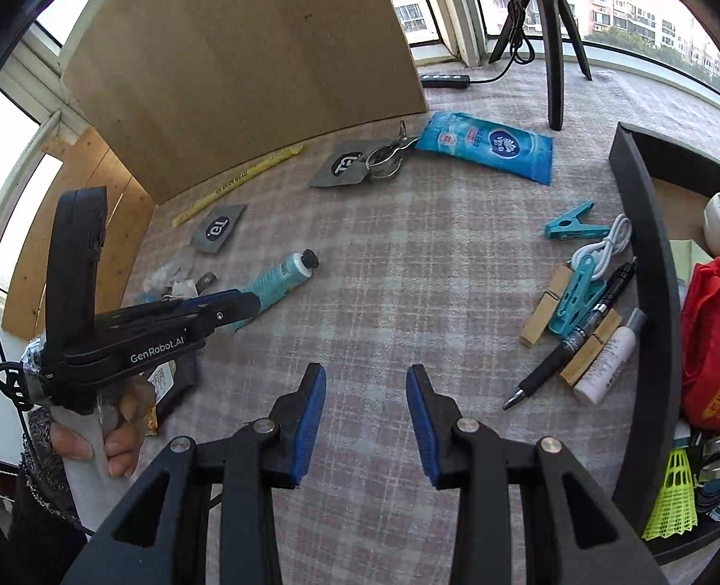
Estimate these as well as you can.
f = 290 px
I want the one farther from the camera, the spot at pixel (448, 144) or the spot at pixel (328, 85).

Looks like the spot at pixel (328, 85).

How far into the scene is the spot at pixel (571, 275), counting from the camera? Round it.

I'd say 15 centimeters.

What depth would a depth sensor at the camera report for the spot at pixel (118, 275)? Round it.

Roughly 42 centimeters from the viewpoint.

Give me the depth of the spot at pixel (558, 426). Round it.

The spot at pixel (558, 426) sits about 13 centimeters away.

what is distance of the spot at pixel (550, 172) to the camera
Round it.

Close to 19 centimeters.

